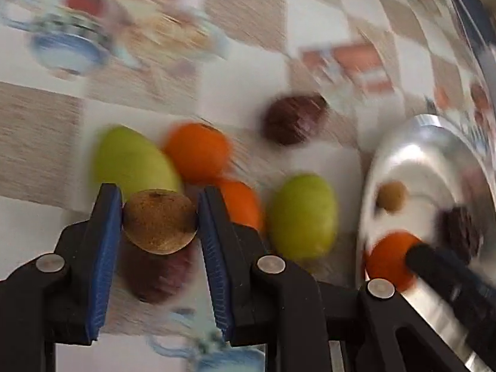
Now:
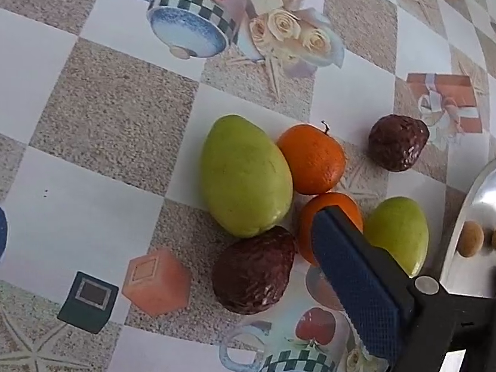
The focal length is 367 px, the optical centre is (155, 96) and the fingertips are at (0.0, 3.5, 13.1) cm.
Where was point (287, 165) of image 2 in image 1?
[169, 163]
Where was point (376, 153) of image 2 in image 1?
[271, 133]
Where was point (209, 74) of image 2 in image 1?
[92, 89]
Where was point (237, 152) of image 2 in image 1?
[117, 160]
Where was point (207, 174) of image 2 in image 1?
[99, 183]
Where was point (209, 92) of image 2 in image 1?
[95, 106]
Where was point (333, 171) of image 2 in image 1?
[217, 161]
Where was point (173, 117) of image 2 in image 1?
[64, 135]
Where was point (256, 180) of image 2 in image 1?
[137, 183]
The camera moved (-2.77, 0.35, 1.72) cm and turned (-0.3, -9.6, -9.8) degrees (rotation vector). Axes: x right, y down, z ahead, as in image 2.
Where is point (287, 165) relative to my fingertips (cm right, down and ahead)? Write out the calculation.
In image 1: (169, 163)
Lens distortion: too large to triangulate
Estimated depth ~ 14.5 cm
Right of the camera ~ 5.5 cm
Down from the camera ~ 2.9 cm
From the fingertips = (right, down, depth) - fingertips = (5.5, 2.9, 14.5) - (0.0, 3.5, 13.1) = (5.5, -0.6, 1.4) cm
Between the fingers? no
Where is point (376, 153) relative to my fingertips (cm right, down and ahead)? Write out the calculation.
In image 1: (271, 133)
Lens distortion: too large to triangulate
Estimated depth ~ 18.0 cm
Right of the camera ~ 12.6 cm
Down from the camera ~ 3.2 cm
From the fingertips = (right, down, depth) - fingertips = (12.6, 3.2, 18.0) - (0.0, 3.5, 13.1) = (12.6, -0.3, 4.9) cm
Between the fingers? no
